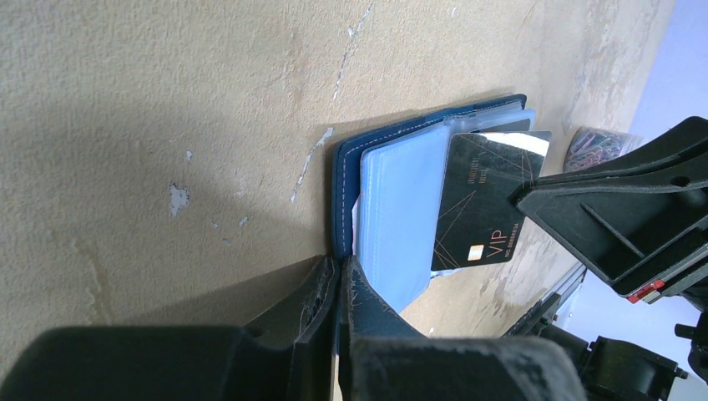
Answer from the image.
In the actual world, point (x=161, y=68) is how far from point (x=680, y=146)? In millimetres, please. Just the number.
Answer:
253
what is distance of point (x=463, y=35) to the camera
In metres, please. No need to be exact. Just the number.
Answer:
0.17
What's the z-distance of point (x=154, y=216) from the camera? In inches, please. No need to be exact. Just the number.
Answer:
4
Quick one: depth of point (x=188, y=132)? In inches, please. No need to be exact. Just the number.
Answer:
4
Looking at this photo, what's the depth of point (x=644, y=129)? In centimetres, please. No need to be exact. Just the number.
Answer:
58
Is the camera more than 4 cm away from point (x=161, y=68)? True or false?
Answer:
True
